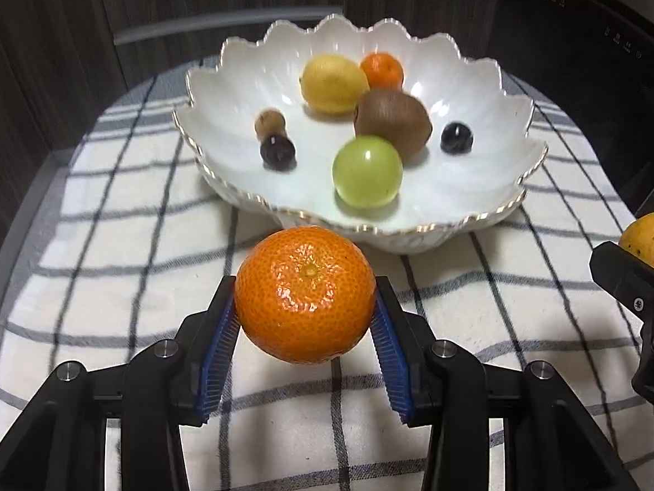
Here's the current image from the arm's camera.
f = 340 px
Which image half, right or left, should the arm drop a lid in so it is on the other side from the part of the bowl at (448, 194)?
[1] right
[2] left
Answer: [2] left
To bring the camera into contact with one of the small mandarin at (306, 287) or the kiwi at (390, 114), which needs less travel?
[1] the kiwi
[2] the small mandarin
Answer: [2] the small mandarin
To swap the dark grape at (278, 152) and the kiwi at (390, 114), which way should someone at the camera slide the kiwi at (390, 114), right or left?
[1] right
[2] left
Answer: [2] left
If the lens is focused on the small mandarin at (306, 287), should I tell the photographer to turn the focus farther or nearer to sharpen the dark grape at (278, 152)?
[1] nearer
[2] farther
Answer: [2] farther
